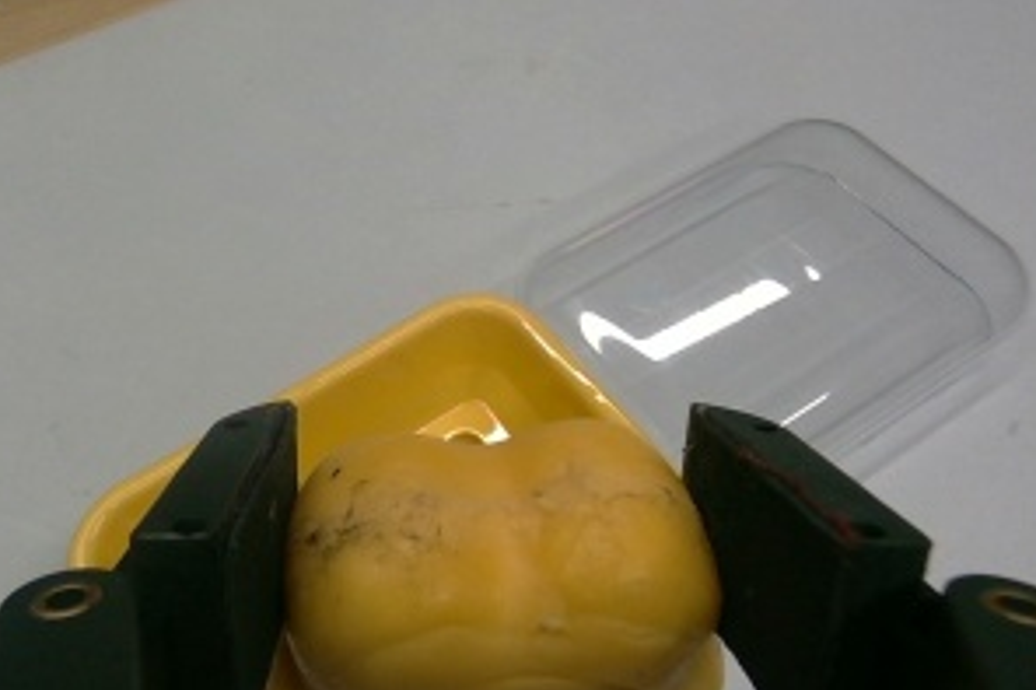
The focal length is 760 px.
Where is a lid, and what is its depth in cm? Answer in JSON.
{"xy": [796, 292], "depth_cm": 23.6}
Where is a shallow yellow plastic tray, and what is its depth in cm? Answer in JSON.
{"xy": [470, 373], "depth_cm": 20.7}
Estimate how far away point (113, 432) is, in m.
0.225
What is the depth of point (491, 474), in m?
0.088
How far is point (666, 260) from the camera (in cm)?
24.4
